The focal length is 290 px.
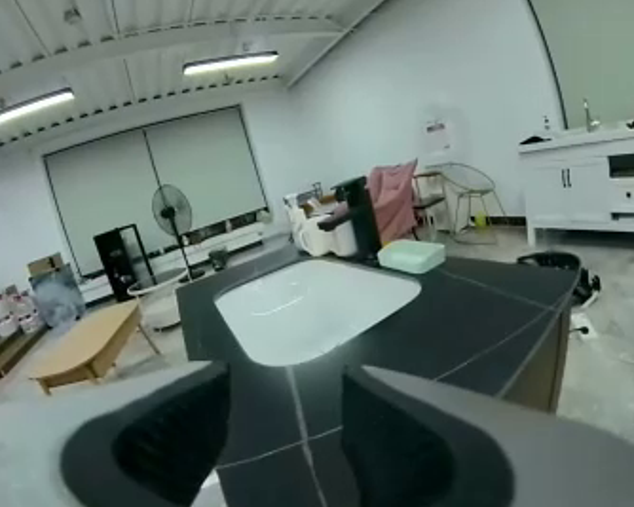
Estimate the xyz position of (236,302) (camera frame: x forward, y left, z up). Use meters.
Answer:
(0.605, 0.174, -0.110)

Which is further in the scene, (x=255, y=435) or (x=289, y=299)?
(x=289, y=299)

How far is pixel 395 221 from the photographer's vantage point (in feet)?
7.954

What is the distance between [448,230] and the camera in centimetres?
295.5

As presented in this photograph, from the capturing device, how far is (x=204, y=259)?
4.419 meters

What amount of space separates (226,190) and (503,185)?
400.7 cm

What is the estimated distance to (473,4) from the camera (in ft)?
6.468

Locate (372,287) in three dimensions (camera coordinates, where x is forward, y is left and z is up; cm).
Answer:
(51.2, -10.0, -6.2)

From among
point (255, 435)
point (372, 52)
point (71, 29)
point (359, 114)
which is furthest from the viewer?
point (359, 114)

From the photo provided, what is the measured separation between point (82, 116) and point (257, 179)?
3.091 m

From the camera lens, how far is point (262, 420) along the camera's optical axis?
0.273 metres

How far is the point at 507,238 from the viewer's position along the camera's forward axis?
2370 millimetres

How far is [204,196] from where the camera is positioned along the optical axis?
4472 mm

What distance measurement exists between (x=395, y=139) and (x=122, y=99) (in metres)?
3.981

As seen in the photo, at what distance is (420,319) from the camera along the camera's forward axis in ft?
1.234

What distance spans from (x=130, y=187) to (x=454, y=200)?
4.563 m

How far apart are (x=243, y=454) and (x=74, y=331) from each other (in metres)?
2.050

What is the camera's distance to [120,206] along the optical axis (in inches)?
153.24

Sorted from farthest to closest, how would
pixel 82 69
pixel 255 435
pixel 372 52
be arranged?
pixel 372 52 > pixel 82 69 > pixel 255 435

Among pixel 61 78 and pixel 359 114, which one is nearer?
pixel 61 78

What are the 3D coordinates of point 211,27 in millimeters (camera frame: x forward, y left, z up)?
(2389, 1094, 2416)

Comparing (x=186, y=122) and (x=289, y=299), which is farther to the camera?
(x=186, y=122)

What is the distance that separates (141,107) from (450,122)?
445.3 centimetres
